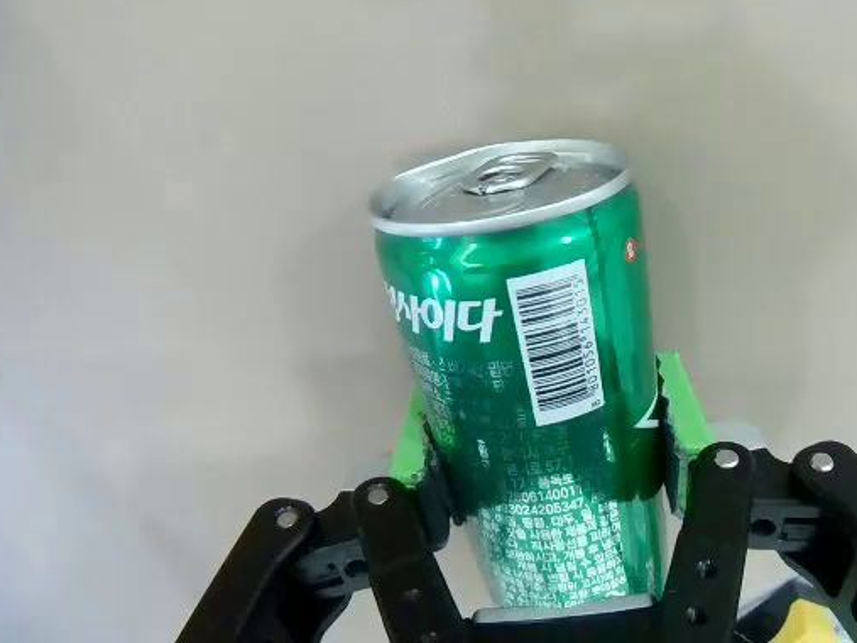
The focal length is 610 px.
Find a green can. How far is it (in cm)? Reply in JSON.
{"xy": [511, 246], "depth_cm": 10.1}
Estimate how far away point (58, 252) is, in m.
0.141
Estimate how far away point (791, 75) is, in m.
0.137
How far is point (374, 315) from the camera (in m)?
0.154
